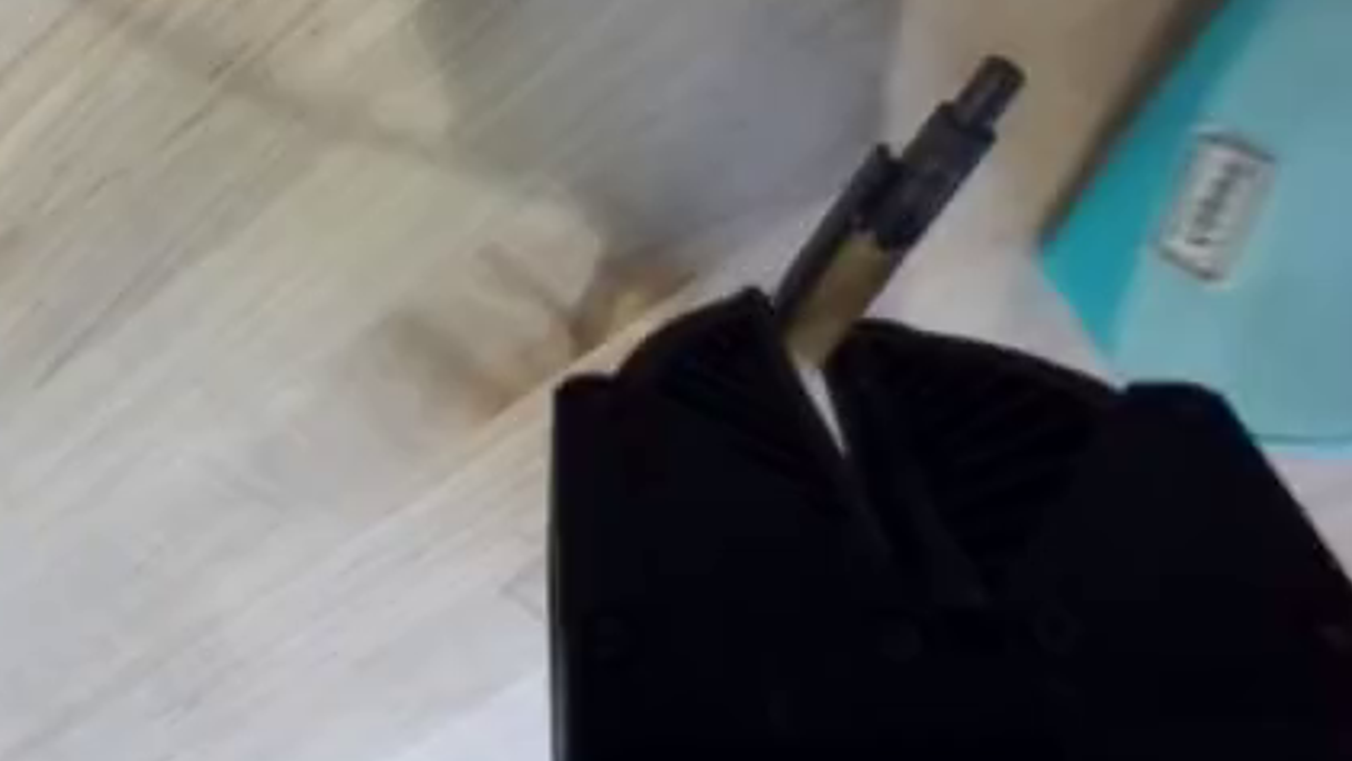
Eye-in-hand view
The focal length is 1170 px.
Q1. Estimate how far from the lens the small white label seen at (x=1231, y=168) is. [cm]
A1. About 26.4 cm.

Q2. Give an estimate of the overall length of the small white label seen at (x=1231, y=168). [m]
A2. About 0.033 m.

